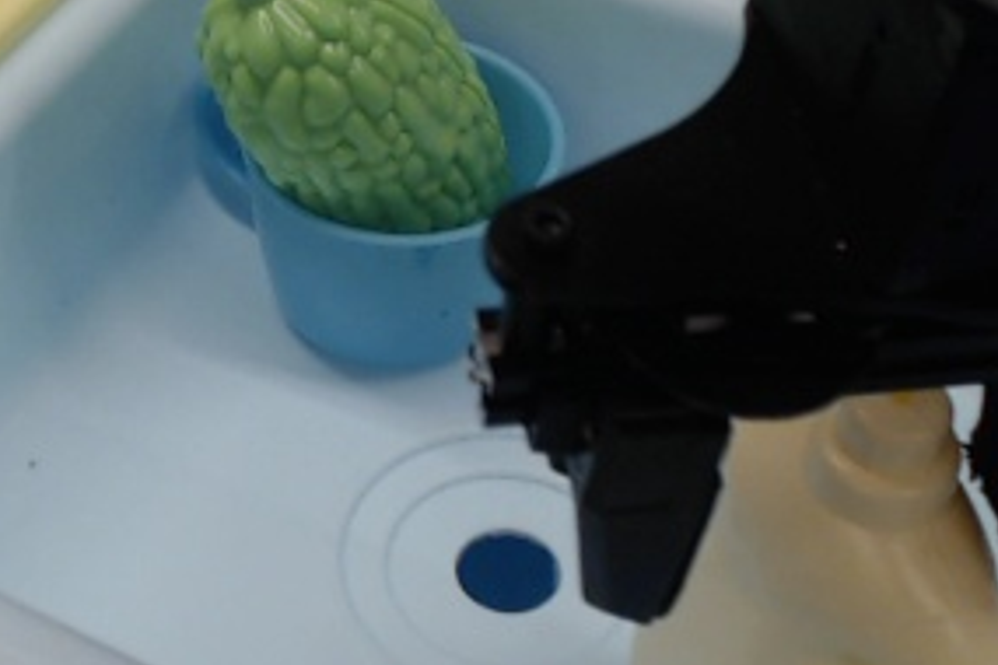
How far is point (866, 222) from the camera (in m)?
0.215
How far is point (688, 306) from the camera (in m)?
0.236
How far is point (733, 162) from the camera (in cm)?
22.5
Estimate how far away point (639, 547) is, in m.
0.243
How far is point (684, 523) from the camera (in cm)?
23.9
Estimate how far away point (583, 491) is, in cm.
23.6
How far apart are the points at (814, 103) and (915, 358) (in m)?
0.033
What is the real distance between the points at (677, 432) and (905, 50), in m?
0.047
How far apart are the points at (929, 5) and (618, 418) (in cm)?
5.3
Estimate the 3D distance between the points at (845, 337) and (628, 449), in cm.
2.9
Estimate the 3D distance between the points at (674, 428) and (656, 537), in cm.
2.2
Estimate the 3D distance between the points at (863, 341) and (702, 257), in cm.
2.9
